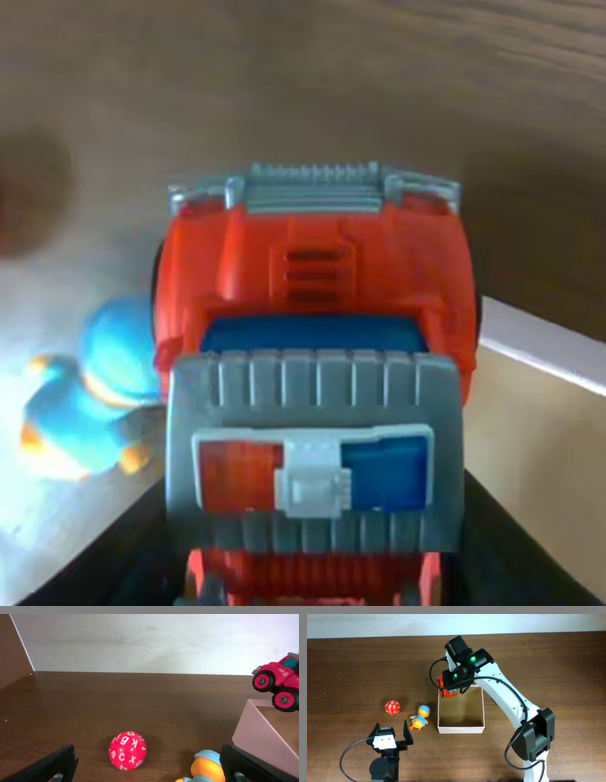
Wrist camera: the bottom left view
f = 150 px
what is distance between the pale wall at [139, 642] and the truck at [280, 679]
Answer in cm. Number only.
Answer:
46.0
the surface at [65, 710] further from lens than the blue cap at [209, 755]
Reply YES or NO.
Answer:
YES.
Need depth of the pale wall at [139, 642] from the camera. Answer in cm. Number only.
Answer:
56.9
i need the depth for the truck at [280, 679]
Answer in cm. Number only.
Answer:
21.2
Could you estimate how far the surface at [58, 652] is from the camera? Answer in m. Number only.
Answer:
0.613
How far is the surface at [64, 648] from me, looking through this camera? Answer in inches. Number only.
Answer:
23.7
